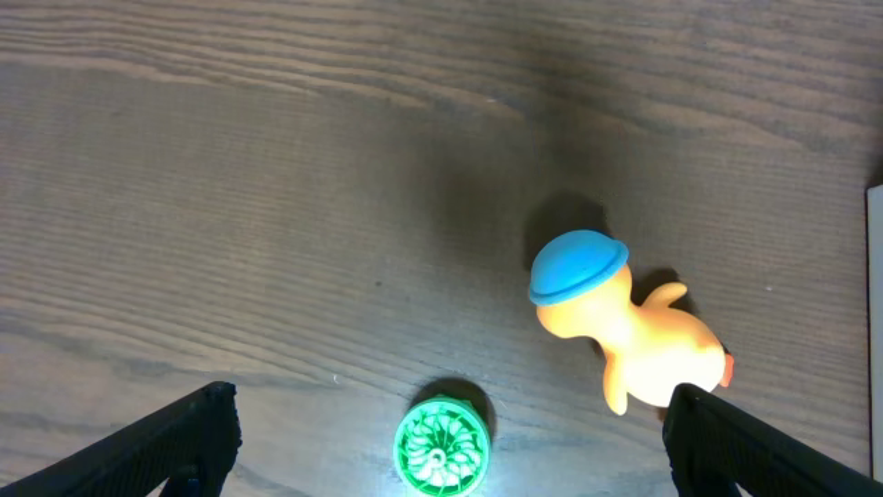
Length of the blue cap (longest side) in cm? Roughly 4.7 cm at its longest.
